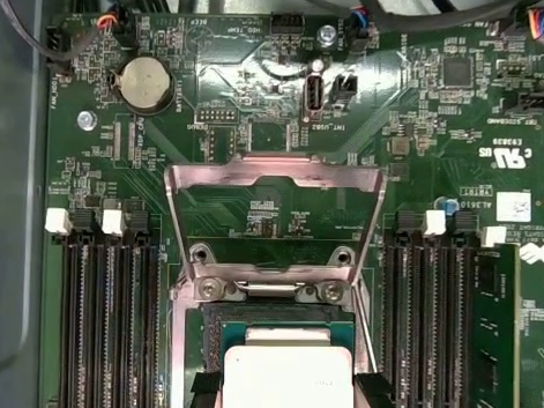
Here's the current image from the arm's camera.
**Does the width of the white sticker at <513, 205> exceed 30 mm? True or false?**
False

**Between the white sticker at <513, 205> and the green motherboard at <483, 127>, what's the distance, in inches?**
Roughly 1.3 in.

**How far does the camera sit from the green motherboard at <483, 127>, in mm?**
It's 179 mm away.

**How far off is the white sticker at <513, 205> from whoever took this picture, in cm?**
17.8 cm.

